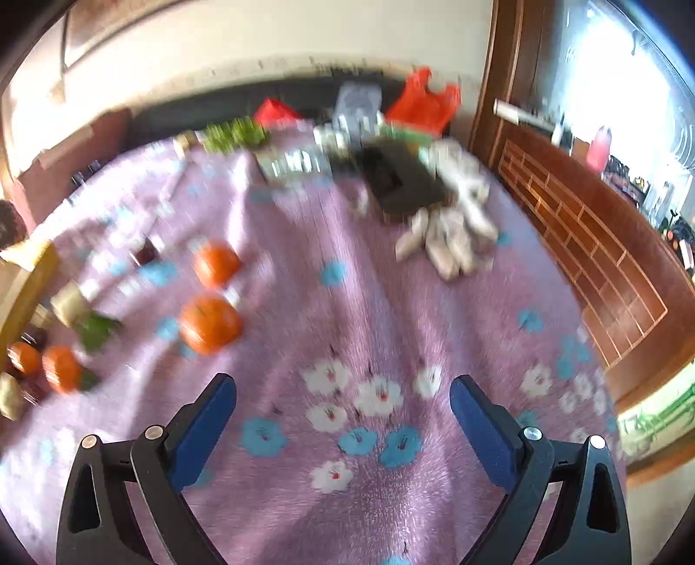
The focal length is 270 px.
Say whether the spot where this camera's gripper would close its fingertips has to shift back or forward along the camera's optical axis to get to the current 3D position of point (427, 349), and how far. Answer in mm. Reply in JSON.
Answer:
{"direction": "forward", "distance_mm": 34}

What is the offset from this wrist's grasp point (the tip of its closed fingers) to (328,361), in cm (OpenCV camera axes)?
(-1.0, 0.1, 2.9)

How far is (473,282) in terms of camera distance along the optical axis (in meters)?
0.204

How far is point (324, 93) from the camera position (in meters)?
1.030

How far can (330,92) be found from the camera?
1031 mm

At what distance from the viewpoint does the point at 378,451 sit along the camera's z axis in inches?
4.91

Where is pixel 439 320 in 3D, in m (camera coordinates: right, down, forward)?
(0.066, 0.014, 0.173)

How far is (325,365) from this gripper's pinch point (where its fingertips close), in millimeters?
31

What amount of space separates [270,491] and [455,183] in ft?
1.014

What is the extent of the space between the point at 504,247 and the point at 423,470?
0.206 meters

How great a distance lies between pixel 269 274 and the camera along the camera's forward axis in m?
0.197

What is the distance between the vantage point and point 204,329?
5.53 inches

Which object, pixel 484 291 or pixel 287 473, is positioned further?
pixel 484 291

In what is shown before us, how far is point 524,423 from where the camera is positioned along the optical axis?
12.4cm

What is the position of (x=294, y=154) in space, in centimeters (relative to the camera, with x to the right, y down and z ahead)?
(-6.2, -18.3, 29.6)

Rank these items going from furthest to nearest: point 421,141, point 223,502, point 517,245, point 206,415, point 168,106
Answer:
1. point 168,106
2. point 421,141
3. point 517,245
4. point 223,502
5. point 206,415

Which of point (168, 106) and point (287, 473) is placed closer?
point (287, 473)

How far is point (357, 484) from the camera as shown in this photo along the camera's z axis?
0.371ft

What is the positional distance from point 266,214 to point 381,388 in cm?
19.5

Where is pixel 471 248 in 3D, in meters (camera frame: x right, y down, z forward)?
(0.115, -0.047, 0.219)

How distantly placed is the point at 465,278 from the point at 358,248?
0.309 ft

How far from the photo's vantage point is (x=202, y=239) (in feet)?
0.754

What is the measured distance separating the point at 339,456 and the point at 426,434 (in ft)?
0.163

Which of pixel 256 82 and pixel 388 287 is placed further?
pixel 256 82

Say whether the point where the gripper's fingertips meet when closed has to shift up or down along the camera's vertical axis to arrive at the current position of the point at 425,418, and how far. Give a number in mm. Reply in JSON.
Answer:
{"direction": "down", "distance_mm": 31}

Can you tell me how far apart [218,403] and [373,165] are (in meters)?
0.302

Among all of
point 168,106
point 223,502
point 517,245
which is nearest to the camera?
point 223,502
